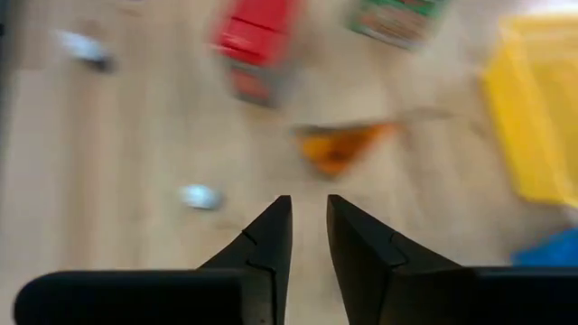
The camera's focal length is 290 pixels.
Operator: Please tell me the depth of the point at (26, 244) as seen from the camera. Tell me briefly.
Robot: 24.7 cm or so.
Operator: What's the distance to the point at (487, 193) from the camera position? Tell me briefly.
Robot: Roughly 25.1 cm from the viewpoint.
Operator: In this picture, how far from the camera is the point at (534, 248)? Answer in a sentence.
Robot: That's 23.8 cm.
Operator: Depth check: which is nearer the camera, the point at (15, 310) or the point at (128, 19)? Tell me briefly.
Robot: the point at (15, 310)
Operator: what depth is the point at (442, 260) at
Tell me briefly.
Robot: Close to 6.3 cm.
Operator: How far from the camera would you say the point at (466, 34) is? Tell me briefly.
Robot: About 29.1 cm.
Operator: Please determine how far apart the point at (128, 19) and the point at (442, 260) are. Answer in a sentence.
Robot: They're about 35.6 cm apart.
